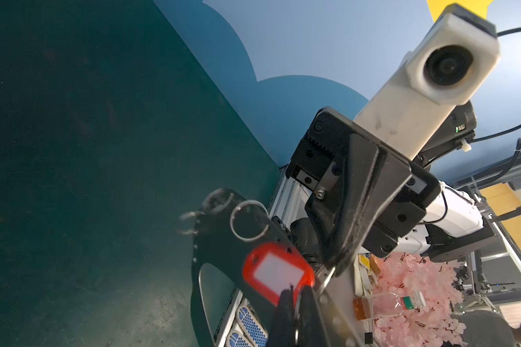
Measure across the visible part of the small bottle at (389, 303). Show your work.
Physical size ≈ 21.2 cm
Opposite edges: (354, 310), (424, 298)
Apparent size = sqrt((424 - 354)^2 + (310 - 298)^2) = 71 px
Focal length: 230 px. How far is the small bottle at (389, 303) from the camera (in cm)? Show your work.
Distance from the camera = focal length * physical size / apparent size = 230 * 21.2 / 71 = 68.7 cm
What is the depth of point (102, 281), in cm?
27.5
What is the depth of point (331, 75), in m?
0.60
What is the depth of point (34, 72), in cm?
30.0
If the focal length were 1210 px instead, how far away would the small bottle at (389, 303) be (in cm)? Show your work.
Distance from the camera = focal length * physical size / apparent size = 1210 * 21.2 / 71 = 361.3 cm
